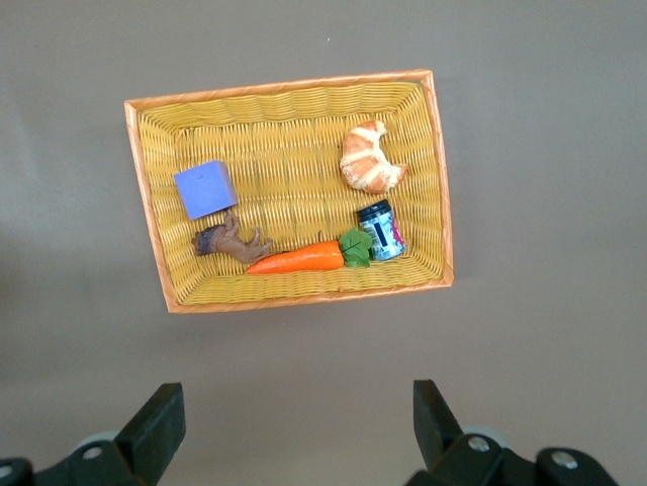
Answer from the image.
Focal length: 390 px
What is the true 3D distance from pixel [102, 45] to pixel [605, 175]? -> Around 74.4 centimeters
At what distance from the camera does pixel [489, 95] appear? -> Around 55.2 centimeters
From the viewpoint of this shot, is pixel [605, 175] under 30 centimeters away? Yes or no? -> No
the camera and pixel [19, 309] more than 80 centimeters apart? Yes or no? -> No
